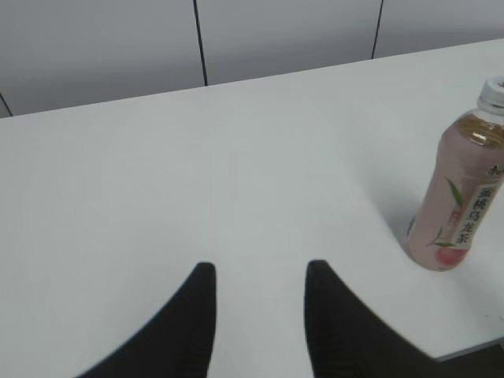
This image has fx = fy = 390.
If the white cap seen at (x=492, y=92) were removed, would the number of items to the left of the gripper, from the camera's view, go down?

no

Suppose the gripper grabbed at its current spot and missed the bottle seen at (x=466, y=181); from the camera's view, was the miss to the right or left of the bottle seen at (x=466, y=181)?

left

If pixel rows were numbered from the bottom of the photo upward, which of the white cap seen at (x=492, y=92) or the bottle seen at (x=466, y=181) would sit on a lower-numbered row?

the bottle

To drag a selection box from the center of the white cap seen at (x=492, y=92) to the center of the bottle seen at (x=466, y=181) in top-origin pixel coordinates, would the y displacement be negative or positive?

positive

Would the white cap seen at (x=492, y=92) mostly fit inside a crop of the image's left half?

no

